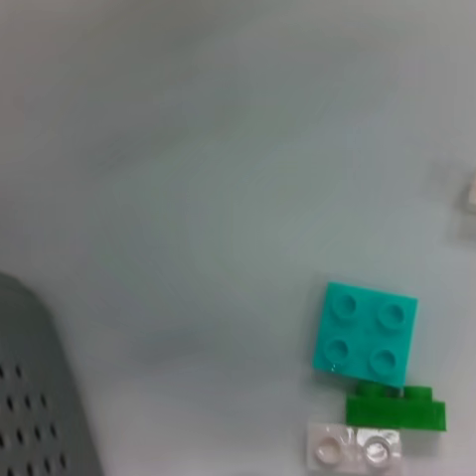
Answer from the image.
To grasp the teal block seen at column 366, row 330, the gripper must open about 3 centimetres.
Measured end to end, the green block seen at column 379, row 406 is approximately 3 centimetres.
